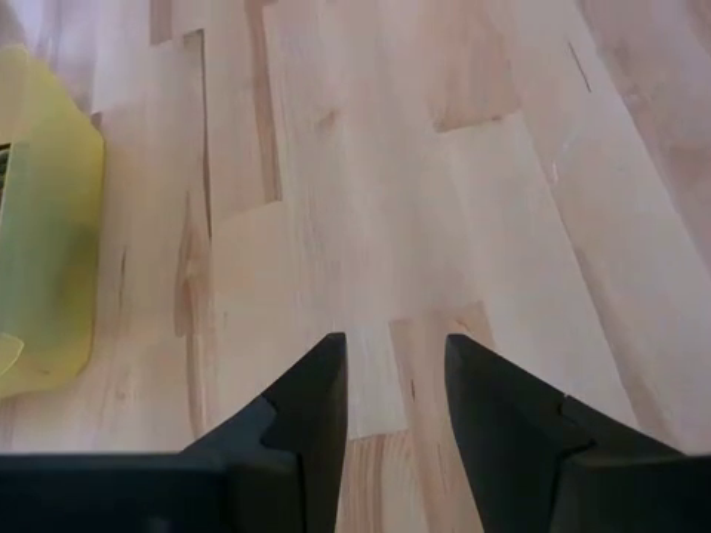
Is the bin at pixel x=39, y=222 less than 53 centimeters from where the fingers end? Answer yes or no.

Yes

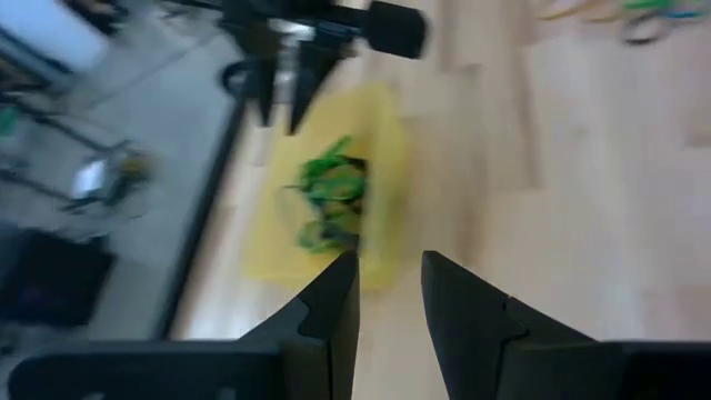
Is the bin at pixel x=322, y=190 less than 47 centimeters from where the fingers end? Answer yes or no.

Yes

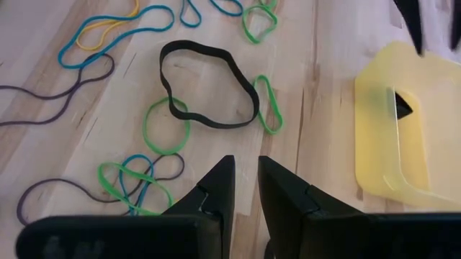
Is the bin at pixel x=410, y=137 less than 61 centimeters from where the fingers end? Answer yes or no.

Yes

